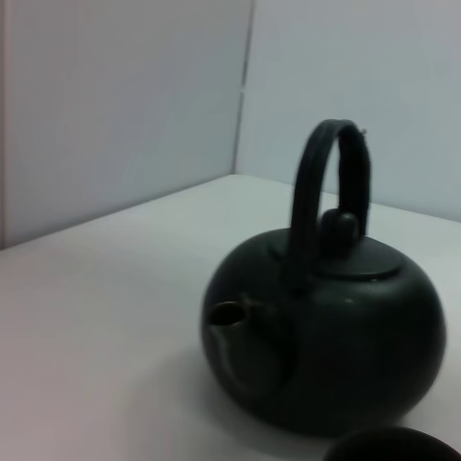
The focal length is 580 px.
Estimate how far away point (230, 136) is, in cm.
80.8
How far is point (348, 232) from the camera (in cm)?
30.4
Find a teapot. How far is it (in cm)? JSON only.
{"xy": [336, 336], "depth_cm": 26.7}
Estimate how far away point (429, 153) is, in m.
0.732
